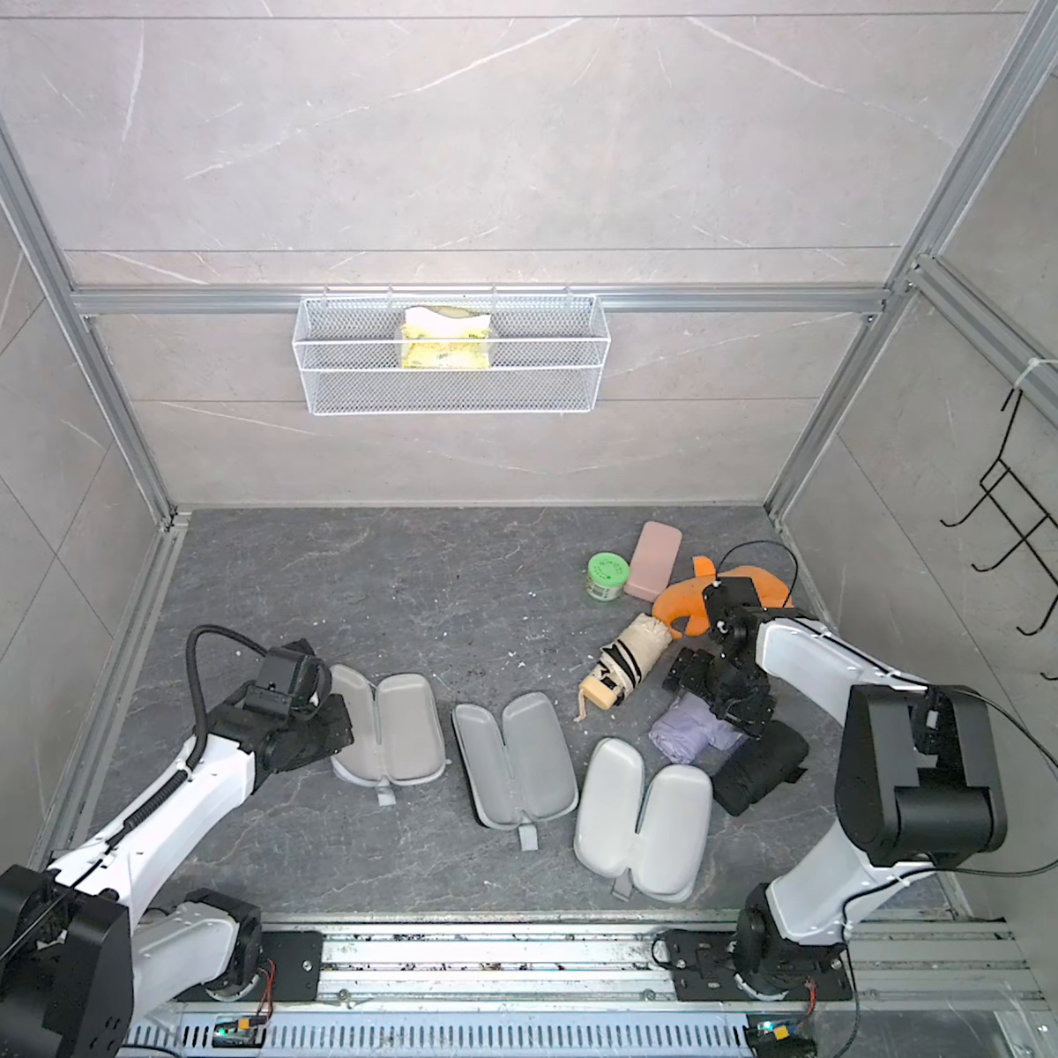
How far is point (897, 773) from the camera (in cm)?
47.8
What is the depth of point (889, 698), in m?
0.493
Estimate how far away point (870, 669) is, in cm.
55.2
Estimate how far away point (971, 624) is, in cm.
84.8
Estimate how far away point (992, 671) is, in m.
0.809
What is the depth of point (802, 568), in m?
1.218
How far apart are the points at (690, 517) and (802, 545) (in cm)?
22.0
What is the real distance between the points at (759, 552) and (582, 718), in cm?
49.9
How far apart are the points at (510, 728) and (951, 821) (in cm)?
54.5
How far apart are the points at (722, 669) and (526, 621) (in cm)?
35.0
